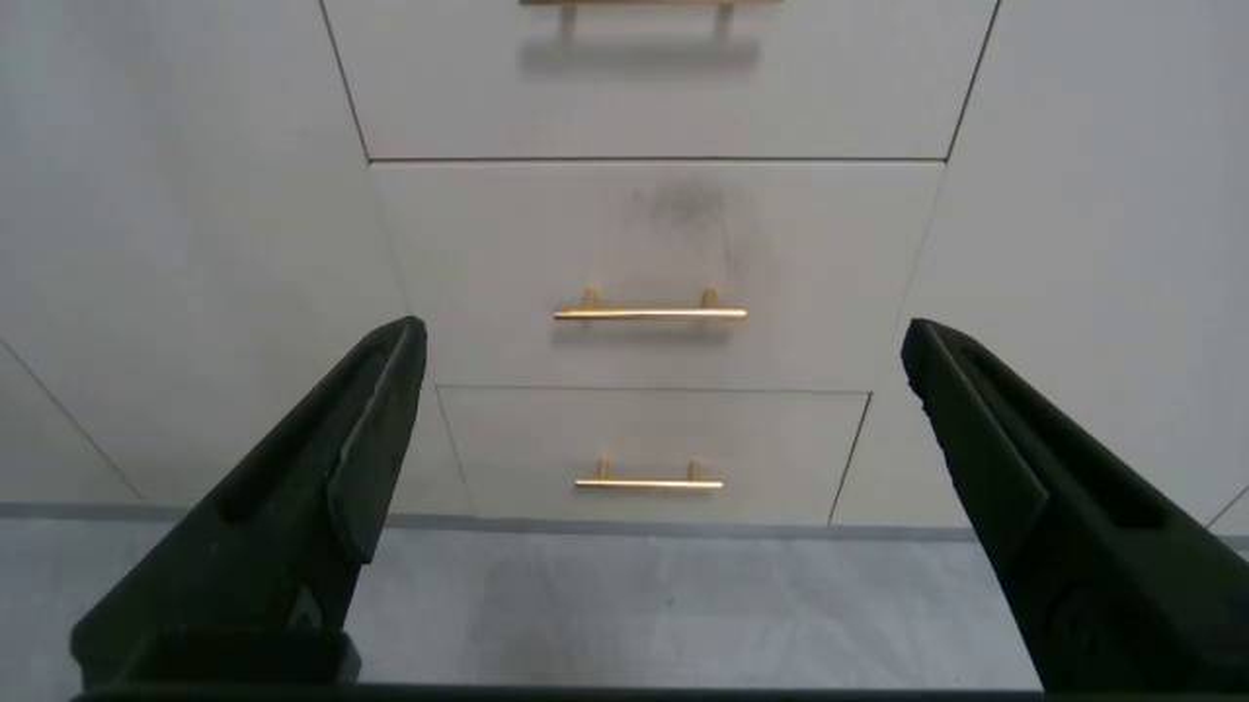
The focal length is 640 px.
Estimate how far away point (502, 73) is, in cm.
41.0
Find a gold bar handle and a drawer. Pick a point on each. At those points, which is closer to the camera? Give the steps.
Gold bar handle: at (592, 312), depth ≈ 53.2 cm
Drawer: at (488, 78), depth ≈ 41.2 cm
Depths: 41.2 < 53.2
Closer to the camera: drawer
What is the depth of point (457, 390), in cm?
61.8
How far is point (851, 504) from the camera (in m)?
0.764
